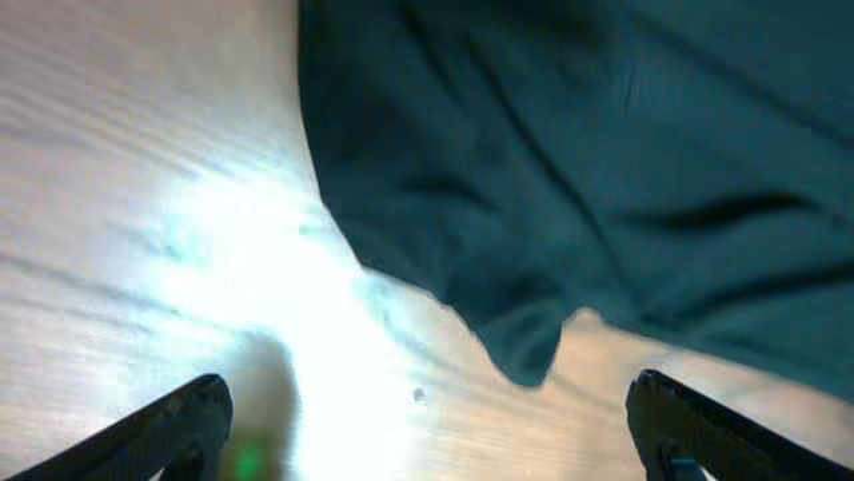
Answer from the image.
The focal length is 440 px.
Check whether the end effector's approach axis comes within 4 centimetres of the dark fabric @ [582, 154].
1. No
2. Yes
1
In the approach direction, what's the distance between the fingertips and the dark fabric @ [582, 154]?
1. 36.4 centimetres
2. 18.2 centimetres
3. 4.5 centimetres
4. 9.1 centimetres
2
